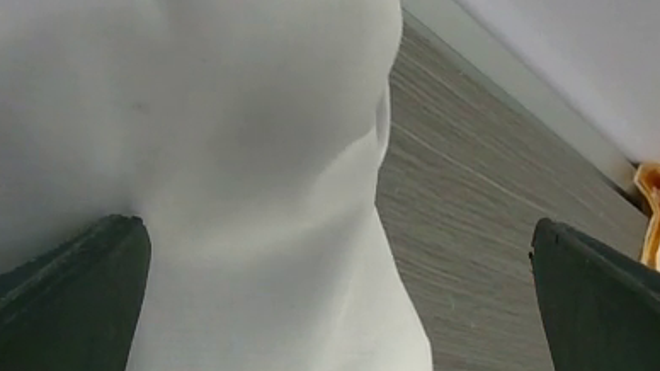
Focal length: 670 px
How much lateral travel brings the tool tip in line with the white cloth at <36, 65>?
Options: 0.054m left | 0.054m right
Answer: 0.054m left
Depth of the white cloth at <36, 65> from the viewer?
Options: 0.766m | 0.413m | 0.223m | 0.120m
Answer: 0.120m
